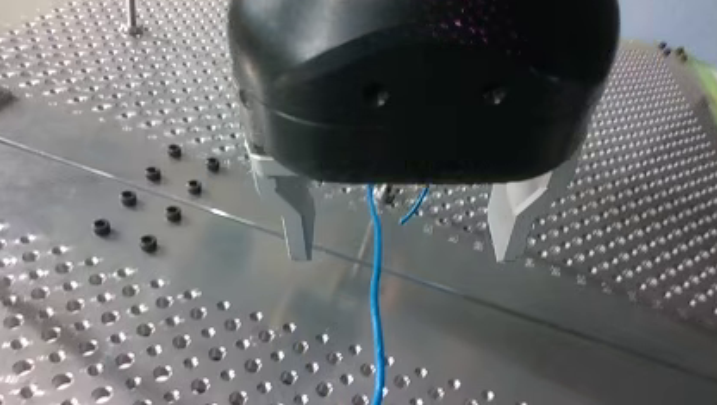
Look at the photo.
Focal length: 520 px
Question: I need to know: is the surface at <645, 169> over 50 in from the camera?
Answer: no

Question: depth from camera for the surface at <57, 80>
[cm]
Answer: 43.0

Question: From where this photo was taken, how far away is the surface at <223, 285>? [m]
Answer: 0.315

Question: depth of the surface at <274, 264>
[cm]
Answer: 33.7

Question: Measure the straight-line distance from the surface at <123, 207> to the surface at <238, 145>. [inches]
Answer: 4.3

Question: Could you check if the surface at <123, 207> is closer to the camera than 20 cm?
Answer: no

